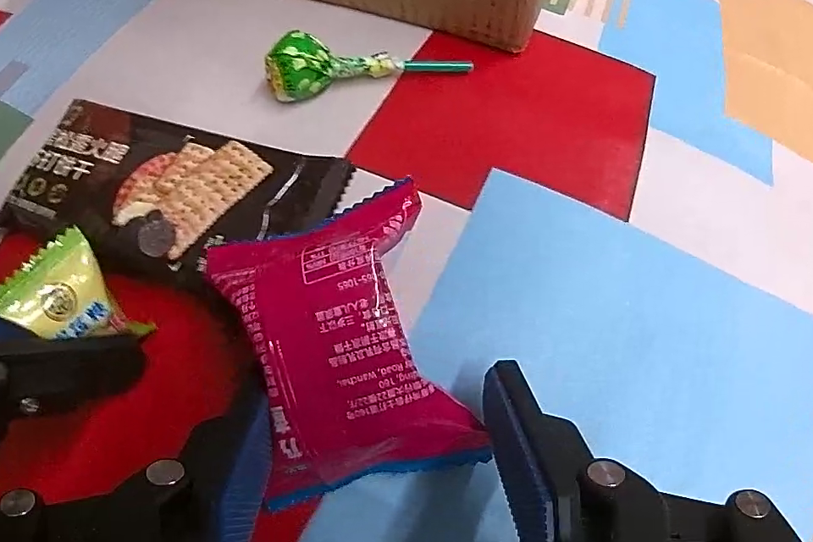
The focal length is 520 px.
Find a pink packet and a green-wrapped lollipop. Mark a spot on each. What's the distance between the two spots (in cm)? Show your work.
Pink packet: pixel (351, 404), depth ≈ 10.2 cm
Green-wrapped lollipop: pixel (299, 63), depth ≈ 17.1 cm
Gap in the image plane ≈ 9.6 cm
Depth gap = 17.1 - 10.2 = 6.9 cm
Distance = √(gap in the image plane² + depth gap²) = √(9.6² + 6.9²) = 11.8 cm
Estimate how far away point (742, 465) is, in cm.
11.7
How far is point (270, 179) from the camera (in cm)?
15.3
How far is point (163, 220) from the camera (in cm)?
14.4
